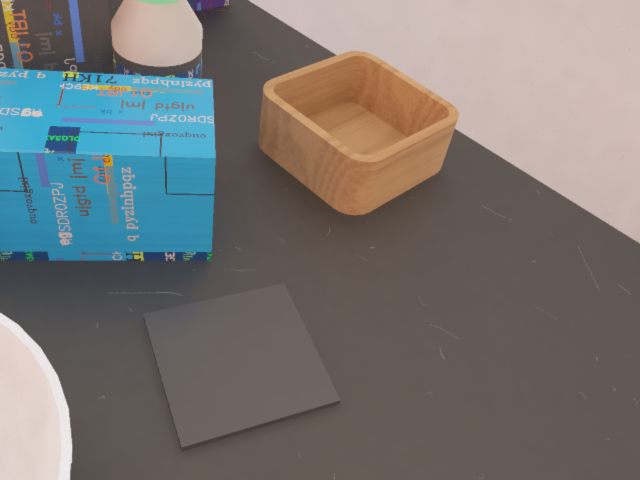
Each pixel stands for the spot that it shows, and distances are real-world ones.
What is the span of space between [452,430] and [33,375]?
0.181 metres

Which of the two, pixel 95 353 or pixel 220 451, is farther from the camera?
pixel 95 353

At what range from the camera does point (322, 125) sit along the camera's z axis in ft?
1.489

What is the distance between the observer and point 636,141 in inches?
25.10

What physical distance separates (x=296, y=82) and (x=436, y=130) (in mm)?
96

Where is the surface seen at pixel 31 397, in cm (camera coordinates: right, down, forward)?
(-10.6, 5.8, 24.2)

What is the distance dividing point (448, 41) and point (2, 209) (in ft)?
1.834

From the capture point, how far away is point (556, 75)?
0.666 meters

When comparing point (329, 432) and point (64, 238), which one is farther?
point (64, 238)

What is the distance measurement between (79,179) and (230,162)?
0.127 meters

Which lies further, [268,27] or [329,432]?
[268,27]

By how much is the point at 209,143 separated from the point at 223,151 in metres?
0.113

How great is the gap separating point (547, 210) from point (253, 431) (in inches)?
9.78

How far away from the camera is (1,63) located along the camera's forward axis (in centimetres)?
35.4

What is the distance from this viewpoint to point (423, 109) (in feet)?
1.434

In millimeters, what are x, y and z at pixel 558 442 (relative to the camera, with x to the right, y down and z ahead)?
(111, 94, 306)

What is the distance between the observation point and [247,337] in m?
0.318

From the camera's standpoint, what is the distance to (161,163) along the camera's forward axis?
11.95 inches

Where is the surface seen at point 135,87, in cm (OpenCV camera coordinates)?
(-9.4, -7.8, 33.5)

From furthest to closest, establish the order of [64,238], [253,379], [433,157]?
[433,157], [64,238], [253,379]

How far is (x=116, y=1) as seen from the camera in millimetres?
542

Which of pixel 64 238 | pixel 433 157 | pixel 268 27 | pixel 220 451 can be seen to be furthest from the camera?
pixel 268 27

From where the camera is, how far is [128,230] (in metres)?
0.330
